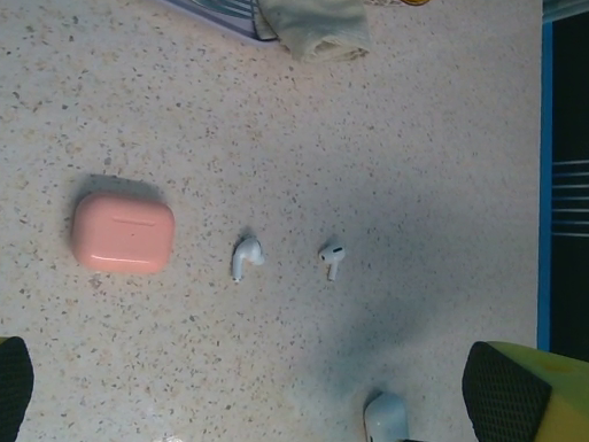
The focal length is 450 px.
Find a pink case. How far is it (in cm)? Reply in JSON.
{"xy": [124, 232], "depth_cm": 25.3}
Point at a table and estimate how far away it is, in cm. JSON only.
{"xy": [10, 72], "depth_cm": 23.8}
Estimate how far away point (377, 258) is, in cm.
42.1
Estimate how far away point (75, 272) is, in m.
0.257
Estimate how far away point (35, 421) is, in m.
0.242
